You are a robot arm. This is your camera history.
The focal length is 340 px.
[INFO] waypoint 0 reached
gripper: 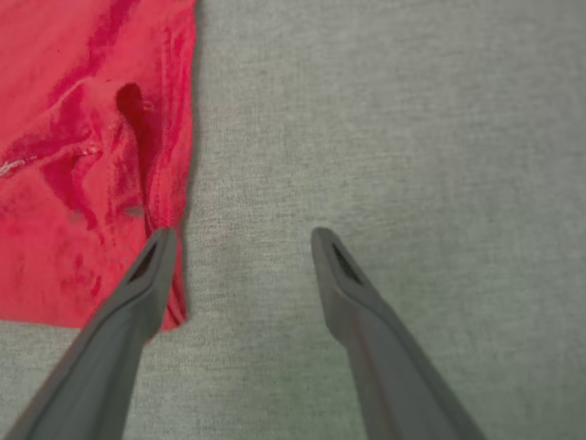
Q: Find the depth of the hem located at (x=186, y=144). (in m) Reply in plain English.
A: Looking through the camera, the hem located at (x=186, y=144) is about 0.143 meters away.
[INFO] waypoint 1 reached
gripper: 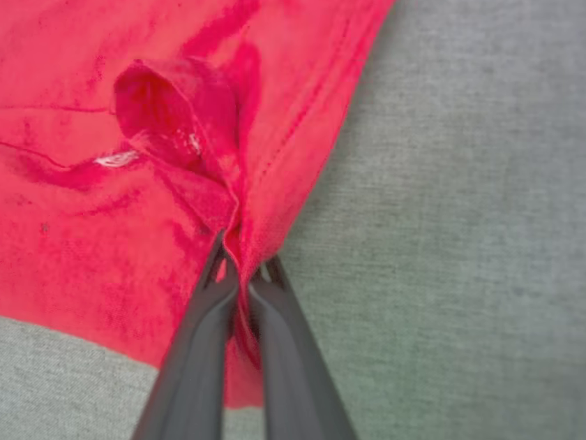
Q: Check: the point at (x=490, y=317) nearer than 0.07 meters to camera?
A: No.
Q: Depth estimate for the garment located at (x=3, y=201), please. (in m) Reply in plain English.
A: In camera coordinates, the garment located at (x=3, y=201) has a depth of 0.126 meters.
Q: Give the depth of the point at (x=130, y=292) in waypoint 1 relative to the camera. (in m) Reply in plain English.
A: In camera coordinates, the point at (x=130, y=292) in waypoint 1 has a depth of 0.122 meters.
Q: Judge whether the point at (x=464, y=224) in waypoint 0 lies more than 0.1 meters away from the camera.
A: Yes.
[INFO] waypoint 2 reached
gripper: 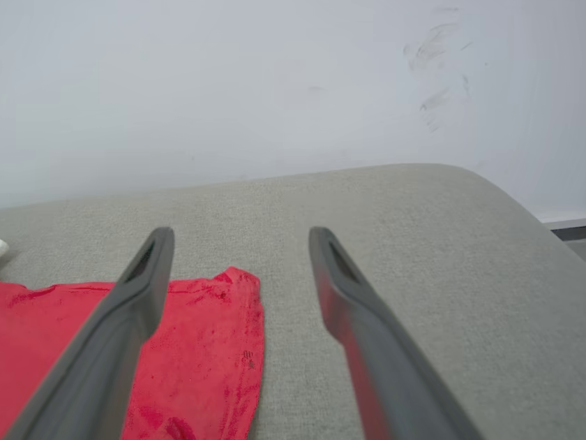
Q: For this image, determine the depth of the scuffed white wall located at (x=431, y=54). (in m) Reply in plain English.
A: From where the picture was taken, the scuffed white wall located at (x=431, y=54) is about 0.595 meters away.
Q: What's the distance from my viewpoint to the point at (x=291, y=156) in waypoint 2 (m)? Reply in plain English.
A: The point at (x=291, y=156) in waypoint 2 appears at a camera distance of 0.663 meters.
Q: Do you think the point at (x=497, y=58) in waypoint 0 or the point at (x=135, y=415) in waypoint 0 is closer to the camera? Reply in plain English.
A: Comparing how far the point at (x=497, y=58) in waypoint 0 and the point at (x=135, y=415) in waypoint 0 are from the camera, the nearer is the point at (x=135, y=415) in waypoint 0.
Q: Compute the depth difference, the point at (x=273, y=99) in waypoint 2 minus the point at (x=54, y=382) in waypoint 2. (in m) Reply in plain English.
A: The extra depth of the point at (x=273, y=99) in waypoint 2 over the point at (x=54, y=382) in waypoint 2 is 0.542 meters.
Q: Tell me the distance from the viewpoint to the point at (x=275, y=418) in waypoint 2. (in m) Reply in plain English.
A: The camera is separated from the point at (x=275, y=418) in waypoint 2 by 0.219 meters.
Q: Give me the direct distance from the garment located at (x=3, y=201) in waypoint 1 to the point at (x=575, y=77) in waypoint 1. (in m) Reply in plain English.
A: The estimated distance from the point at (x=575, y=77) in waypoint 1 to the garment located at (x=3, y=201) in waypoint 1 is 0.214 meters.
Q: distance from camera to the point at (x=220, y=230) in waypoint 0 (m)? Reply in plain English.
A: From where the picture was taken, the point at (x=220, y=230) in waypoint 0 is about 0.140 meters away.
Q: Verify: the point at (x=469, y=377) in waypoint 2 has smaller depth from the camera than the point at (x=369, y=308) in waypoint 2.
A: No.
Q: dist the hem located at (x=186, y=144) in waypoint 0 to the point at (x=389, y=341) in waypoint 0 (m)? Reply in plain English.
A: Measured in 3D, the distance from the hem located at (x=186, y=144) in waypoint 0 to the point at (x=389, y=341) in waypoint 0 is 0.112 meters.
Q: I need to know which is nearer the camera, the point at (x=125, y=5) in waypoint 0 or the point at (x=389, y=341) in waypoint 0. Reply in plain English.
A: Between the point at (x=125, y=5) in waypoint 0 and the point at (x=389, y=341) in waypoint 0, the one that comes first in depth is the point at (x=389, y=341) in waypoint 0.
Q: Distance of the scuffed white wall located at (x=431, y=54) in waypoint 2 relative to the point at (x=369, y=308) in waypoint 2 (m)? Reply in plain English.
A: Taking depth into account, the point at (x=369, y=308) in waypoint 2 and the scuffed white wall located at (x=431, y=54) in waypoint 2 are 0.628 meters apart.
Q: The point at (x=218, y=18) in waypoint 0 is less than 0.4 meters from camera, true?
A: Yes.
